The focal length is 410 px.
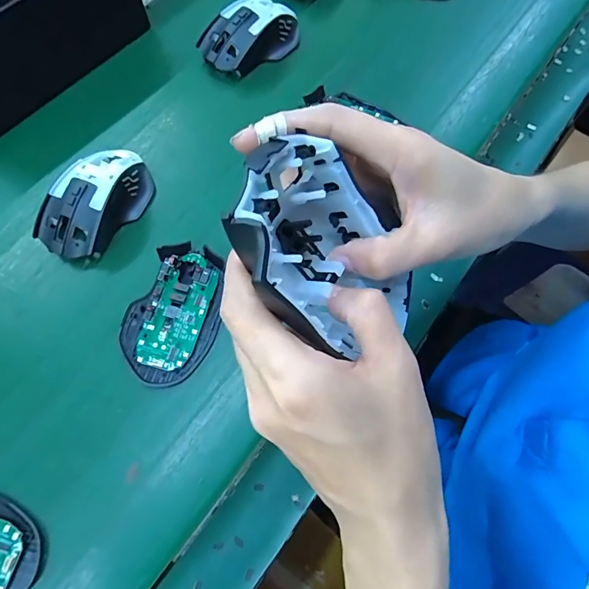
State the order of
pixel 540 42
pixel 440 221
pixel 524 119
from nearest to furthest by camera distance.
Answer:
pixel 440 221
pixel 524 119
pixel 540 42

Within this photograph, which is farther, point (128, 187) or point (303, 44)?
point (303, 44)

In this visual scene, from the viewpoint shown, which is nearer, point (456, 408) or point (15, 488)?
point (15, 488)

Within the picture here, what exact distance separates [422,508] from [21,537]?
27.6cm

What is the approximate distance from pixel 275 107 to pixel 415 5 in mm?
208

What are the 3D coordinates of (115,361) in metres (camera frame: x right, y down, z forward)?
(-0.141, 0.053, 0.323)

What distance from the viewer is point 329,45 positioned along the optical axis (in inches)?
17.63

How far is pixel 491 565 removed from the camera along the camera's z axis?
0.25 meters

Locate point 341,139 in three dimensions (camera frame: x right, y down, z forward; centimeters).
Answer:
(2.0, -6.7, 17.8)

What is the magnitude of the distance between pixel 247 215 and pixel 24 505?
0.29m

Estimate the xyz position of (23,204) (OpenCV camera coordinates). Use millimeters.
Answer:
(-254, -85, 386)

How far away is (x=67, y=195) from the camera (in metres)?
0.34

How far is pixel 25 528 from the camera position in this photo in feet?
0.93

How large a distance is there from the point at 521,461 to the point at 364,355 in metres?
0.14

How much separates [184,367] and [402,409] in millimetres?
203

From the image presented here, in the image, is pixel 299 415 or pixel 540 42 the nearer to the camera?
pixel 299 415

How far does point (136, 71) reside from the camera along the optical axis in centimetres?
44.9

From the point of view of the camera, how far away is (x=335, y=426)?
5.99 inches

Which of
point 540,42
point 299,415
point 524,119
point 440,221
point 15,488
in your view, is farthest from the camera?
point 540,42

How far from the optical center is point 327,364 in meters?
0.16

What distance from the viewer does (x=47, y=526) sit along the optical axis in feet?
0.95

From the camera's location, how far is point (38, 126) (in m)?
0.42

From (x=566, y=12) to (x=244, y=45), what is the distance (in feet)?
1.21
